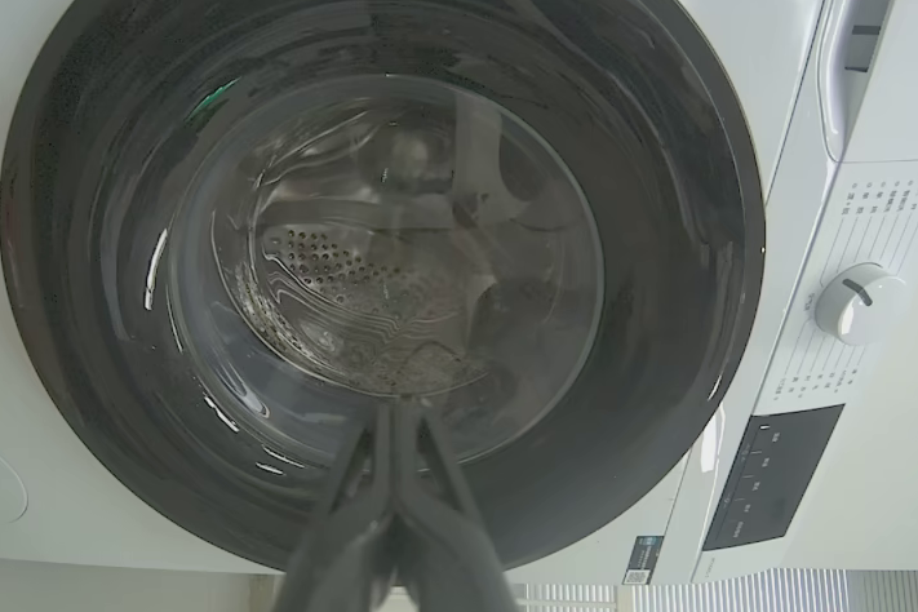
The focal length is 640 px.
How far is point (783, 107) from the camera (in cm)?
37.3
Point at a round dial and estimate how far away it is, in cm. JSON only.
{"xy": [855, 314], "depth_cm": 43.9}
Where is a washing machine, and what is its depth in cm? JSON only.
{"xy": [224, 185], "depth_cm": 44.9}
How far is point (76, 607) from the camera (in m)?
0.919
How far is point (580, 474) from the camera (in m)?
0.484
